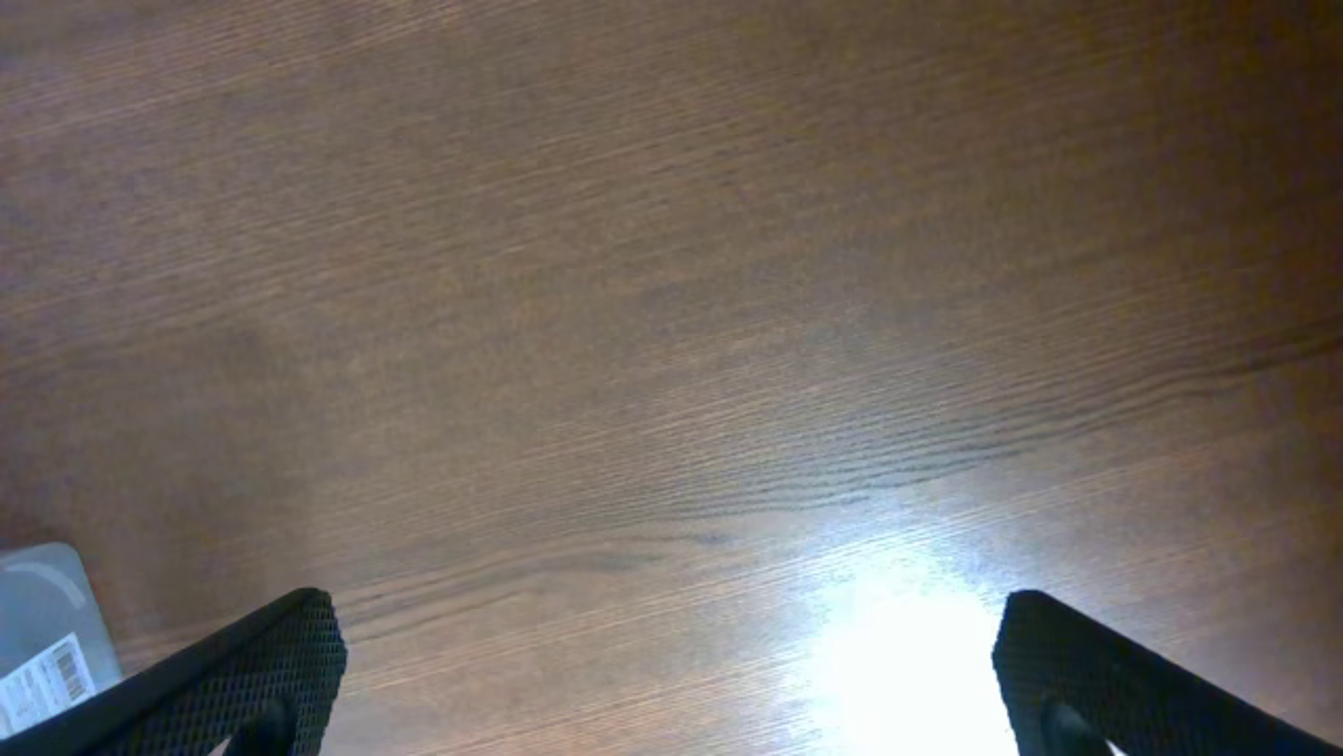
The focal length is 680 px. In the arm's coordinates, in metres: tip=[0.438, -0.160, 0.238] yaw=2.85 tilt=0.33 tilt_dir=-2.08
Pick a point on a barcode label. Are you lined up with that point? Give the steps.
Barcode label: at (49, 683)
Going straight down, the gripper lands at: (632, 392)
Offset right in the picture ≈ -0.257 m
Offset up in the picture ≈ -0.122 m
Picture right, in the arm's axes = (cos(yaw), sin(yaw)) = (cos(2.85), sin(2.85)) = (-0.958, 0.287)
Picture up, in the arm's axes = (-sin(yaw), cos(yaw)) = (-0.287, -0.958)
Move = offset right × picture right + offset up × picture up = -0.257 × (-0.958, 0.287) + (-0.122) × (-0.287, -0.958) = (0.281, 0.043) m
Goal = tip + move = (0.438, -0.160) + (0.281, 0.043) = (0.719, -0.117) m
Length of the move = √(0.281² + 0.043²) = 0.284 m
Lined up (within 0.02 m)? 0.284 ≥ 0.02, so no
